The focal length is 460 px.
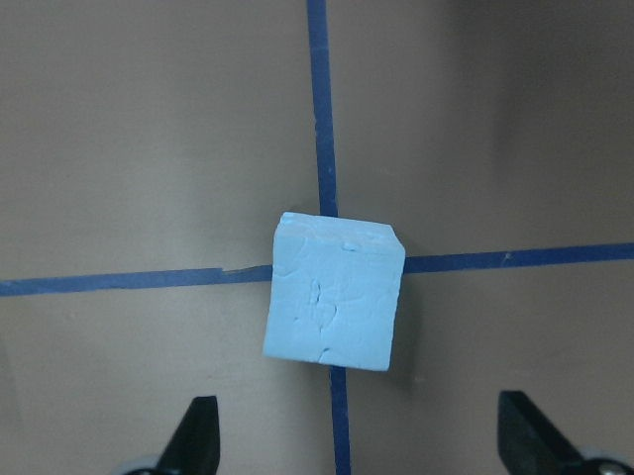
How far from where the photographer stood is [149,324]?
0.275 meters

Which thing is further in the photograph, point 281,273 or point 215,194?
point 215,194

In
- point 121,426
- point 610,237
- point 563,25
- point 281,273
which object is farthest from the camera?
point 121,426

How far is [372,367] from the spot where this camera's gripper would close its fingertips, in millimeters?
54

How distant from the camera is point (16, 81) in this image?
0.244 m

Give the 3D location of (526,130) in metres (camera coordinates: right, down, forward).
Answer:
(0.111, -0.059, 0.246)

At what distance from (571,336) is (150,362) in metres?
0.253

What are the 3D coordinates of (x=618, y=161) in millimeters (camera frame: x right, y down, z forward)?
(162, -42, 249)

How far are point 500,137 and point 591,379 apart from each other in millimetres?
159

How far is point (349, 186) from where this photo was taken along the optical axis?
0.832 ft

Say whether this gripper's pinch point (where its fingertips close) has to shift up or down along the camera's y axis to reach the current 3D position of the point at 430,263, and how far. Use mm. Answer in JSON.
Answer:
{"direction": "up", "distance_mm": 43}

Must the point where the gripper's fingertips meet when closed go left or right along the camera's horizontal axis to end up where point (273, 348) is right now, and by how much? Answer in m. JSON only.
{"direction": "left", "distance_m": 0.034}

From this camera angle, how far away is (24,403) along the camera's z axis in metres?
0.288

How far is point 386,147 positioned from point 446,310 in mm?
101

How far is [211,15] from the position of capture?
0.772 feet

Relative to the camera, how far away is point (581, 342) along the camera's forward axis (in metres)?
0.273

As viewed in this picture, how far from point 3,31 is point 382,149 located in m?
0.209

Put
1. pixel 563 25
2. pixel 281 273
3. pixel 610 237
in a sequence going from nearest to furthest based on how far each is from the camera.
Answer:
pixel 281 273, pixel 563 25, pixel 610 237

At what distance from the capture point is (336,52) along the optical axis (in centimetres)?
23.8

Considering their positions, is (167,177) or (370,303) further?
(167,177)

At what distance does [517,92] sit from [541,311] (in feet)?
0.411

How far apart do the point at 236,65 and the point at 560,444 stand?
0.711ft

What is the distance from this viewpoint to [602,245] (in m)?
0.259

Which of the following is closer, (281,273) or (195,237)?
(281,273)

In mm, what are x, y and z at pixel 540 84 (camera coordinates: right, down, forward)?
(116, -81, 240)

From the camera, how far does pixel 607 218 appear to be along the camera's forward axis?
256mm

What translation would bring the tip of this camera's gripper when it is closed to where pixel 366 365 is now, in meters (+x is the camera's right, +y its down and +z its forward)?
(0.009, 0.001, 0.052)
